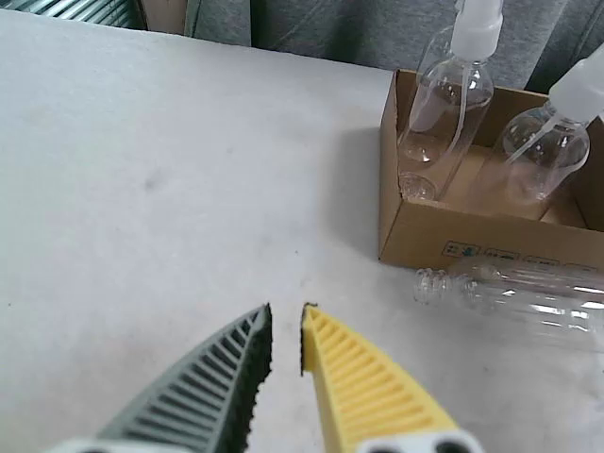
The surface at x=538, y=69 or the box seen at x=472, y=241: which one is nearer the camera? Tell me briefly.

The box seen at x=472, y=241 is in front.

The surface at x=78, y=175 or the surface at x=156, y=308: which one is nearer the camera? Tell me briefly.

The surface at x=156, y=308 is in front.

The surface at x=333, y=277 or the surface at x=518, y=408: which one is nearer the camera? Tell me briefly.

The surface at x=518, y=408 is in front.

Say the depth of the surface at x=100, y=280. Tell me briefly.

That's 22.5 cm.

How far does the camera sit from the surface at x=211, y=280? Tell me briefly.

23.3 cm, roughly.

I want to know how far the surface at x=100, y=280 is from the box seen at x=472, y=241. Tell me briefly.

The distance is about 20.0 cm.

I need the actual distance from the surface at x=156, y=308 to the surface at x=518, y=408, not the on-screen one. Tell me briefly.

Looks like 18.4 cm.

